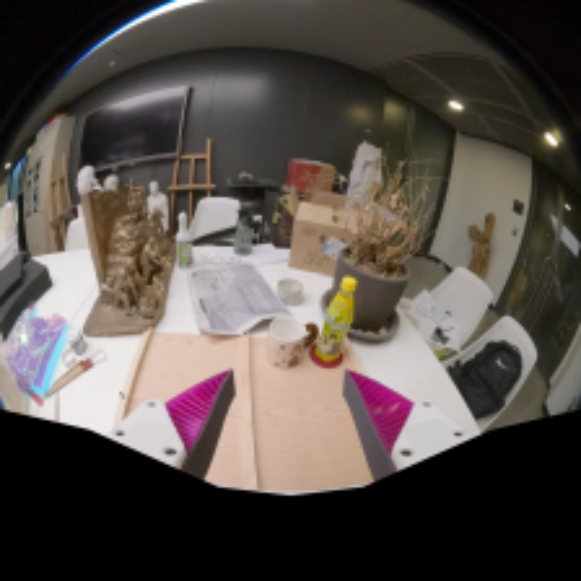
Depth-wise, of the spot at <439, 133> and the spot at <286, 377>, the nearer is the spot at <286, 377>.
The image puts the spot at <260, 213> at a depth of 206cm.
The distance separating the spot at <296, 182> and the spot at <439, 260> is roughly 326cm.
The distance from the camera to the spot at <400, 333> is 69cm.
